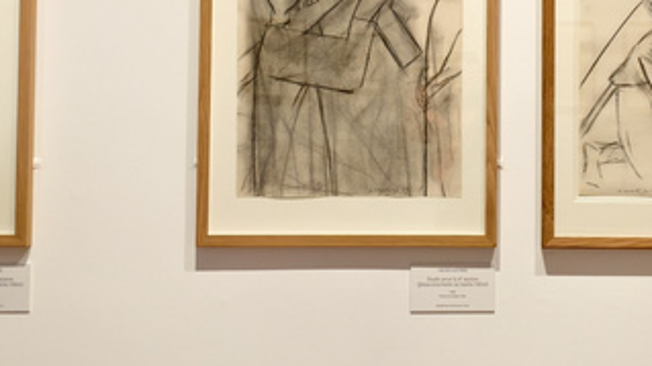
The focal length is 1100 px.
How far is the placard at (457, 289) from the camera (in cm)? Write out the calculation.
Endpoints: (409, 289), (494, 289)
Actual size ≈ 18.7 cm
Size in the image = 494 - 409 = 85 px
Distance = focal length × actual size / size in the image = 1100 × 18.7 / 85 = 242.0 cm
